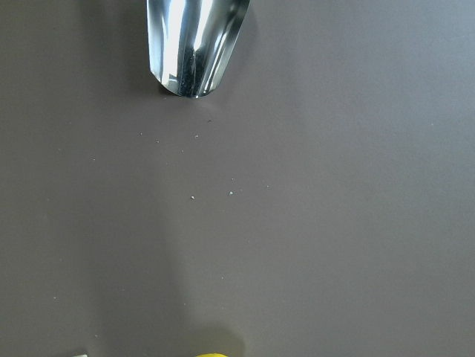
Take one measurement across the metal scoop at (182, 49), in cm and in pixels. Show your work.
Real size: about 7.9 cm
Opposite edges: (149, 49), (232, 49)
Size in pixels = 232 - 149 = 83 px
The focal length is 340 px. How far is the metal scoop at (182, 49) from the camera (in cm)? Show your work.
Depth = focal length * real size / size in pixels = 340 * 7.9 / 83 = 32.4 cm
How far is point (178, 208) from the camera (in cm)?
35.4
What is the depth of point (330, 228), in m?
0.359
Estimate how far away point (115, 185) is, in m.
0.352
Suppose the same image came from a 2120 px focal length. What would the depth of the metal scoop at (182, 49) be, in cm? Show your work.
Depth = focal length * real size / size in pixels = 2120 * 7.9 / 83 = 201.8 cm
